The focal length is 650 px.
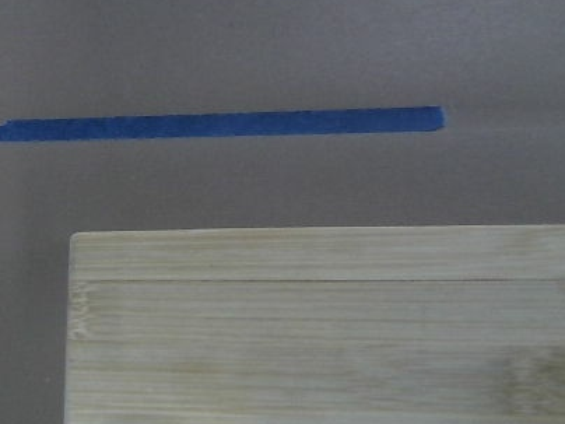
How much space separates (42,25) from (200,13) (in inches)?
2.85

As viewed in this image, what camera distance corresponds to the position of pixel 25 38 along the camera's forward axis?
11.07 inches

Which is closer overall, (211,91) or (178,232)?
(178,232)

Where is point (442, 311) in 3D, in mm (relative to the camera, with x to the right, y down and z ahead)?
(57, 36, 237)

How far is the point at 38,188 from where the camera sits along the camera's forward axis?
0.273 metres

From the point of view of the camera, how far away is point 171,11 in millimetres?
276

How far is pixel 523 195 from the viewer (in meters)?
0.255

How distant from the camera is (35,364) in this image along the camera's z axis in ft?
0.867

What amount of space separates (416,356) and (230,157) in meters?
0.106

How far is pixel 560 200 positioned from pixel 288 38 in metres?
0.124

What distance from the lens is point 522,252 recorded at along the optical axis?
0.238 m

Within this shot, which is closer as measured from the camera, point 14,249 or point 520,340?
point 520,340

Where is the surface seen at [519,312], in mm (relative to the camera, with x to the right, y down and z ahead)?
(83, 35, 235)

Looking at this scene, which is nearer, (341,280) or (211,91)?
(341,280)

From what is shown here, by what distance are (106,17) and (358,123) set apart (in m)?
0.120

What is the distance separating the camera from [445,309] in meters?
0.237

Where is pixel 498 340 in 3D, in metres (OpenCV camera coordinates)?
(0.076, 0.045, 0.234)

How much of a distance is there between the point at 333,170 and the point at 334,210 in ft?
0.054

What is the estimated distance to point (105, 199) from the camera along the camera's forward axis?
26.9 centimetres

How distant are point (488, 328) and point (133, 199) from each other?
0.147m

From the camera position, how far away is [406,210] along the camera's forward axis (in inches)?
10.16
